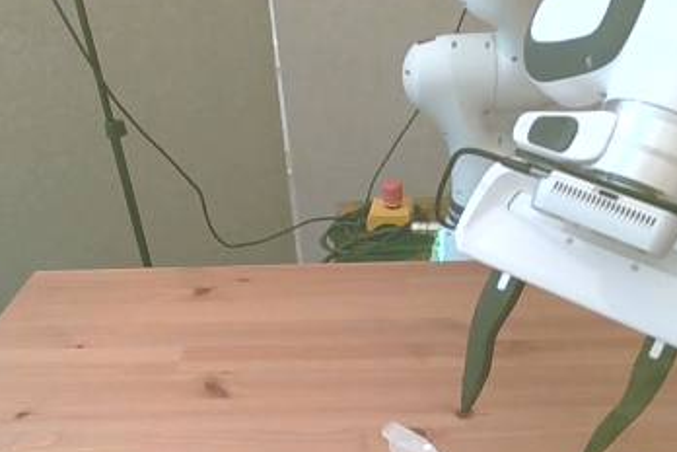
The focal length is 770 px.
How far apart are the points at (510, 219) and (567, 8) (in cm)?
14.4
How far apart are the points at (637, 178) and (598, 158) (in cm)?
2.7
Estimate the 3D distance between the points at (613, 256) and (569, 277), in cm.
3.0
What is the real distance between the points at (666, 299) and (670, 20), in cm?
16.4
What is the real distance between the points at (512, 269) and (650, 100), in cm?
13.2
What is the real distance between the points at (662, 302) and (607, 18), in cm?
18.2
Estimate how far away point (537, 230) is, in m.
0.500
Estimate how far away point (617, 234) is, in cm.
48.0
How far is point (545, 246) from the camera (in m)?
0.497
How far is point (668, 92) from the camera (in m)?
0.448
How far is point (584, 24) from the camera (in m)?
0.492
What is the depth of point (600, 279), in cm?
47.9
